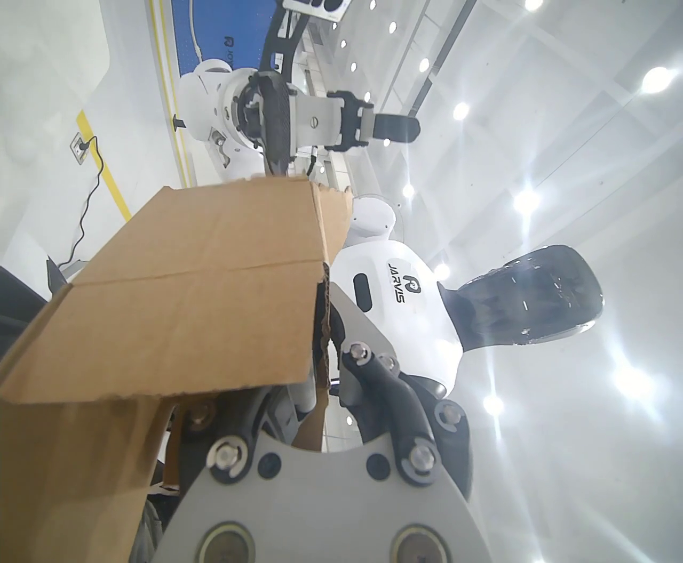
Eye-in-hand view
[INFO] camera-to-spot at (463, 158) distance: 4.18 meters
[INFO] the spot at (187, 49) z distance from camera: 2.22 meters
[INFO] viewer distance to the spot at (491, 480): 3.67 meters
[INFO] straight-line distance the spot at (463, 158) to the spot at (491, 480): 5.14 meters
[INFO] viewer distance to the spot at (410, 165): 5.16 meters
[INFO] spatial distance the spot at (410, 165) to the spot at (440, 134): 0.79 meters
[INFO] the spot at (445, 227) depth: 4.58 meters
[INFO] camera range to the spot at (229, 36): 2.17 meters
